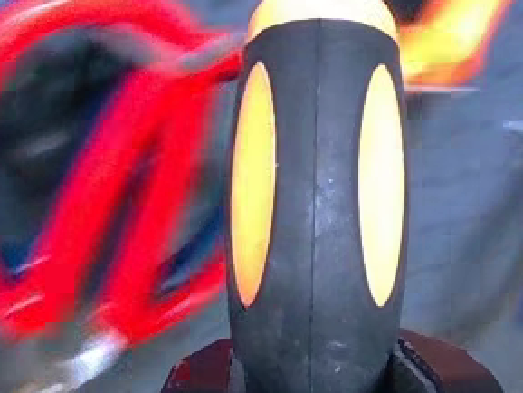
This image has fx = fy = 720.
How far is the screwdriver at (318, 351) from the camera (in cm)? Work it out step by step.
True size: about 2.0 cm
Edges: (235, 349), (390, 354)
Size in the image = sqrt((390 - 235)^2 + (354 - 349)^2) = 155 px
Distance from the camera = focal length * true size / size in the image = 720 * 2.0 / 155 = 9.3 cm
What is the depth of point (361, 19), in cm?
9.6
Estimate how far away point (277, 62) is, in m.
0.095
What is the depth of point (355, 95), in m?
0.094
